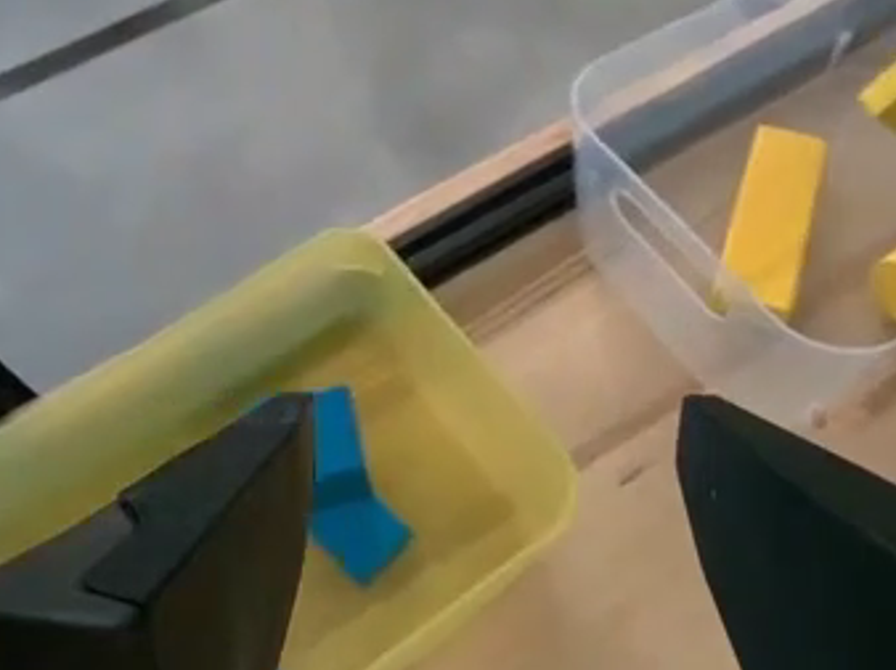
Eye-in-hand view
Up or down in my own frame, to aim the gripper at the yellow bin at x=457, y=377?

Down

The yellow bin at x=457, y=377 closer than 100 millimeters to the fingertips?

No

